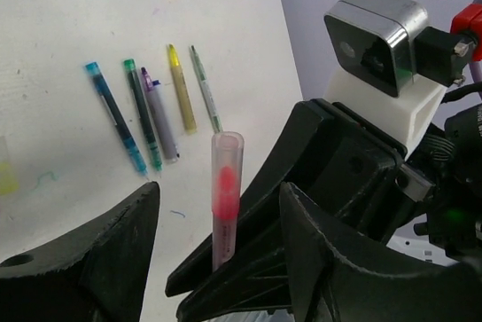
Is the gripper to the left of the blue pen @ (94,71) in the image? No.
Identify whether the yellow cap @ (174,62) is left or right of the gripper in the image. left
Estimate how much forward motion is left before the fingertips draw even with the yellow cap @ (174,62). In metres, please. 0.239
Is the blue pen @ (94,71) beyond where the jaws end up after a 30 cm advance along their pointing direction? No.
